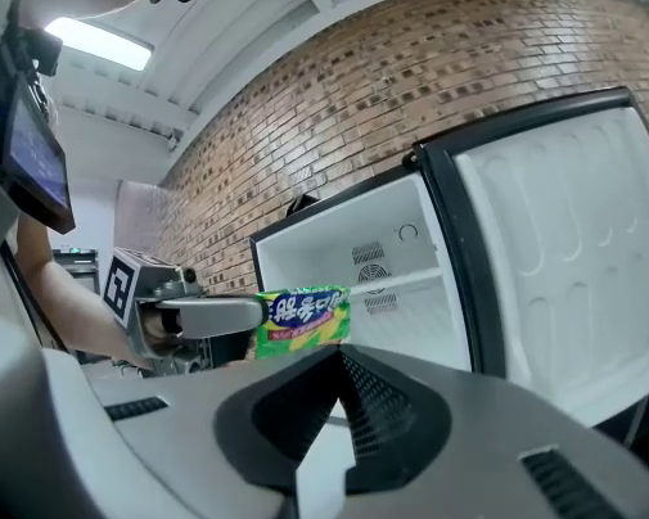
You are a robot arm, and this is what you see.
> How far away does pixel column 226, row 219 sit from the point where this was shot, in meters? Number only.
1.069
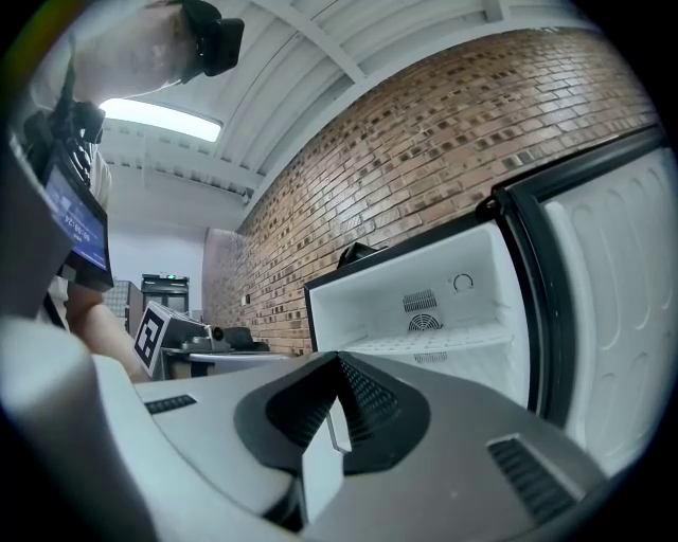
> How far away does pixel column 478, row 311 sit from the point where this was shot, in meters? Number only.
0.291
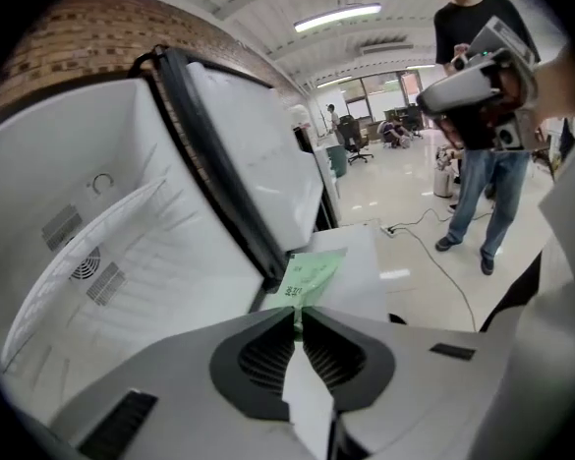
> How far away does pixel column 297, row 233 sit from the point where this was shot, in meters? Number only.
0.286
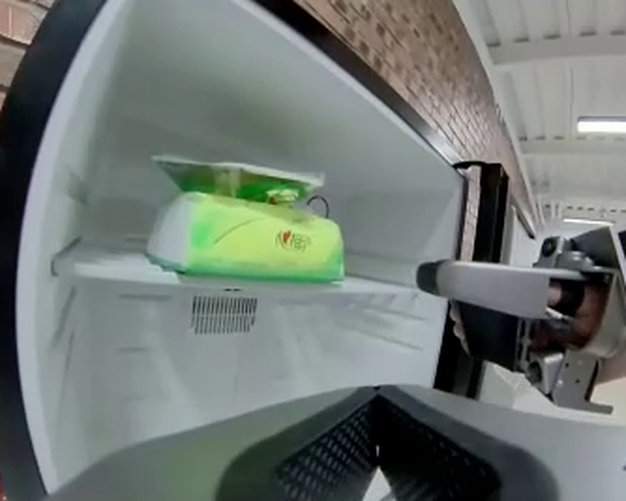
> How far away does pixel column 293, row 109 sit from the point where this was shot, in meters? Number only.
0.217
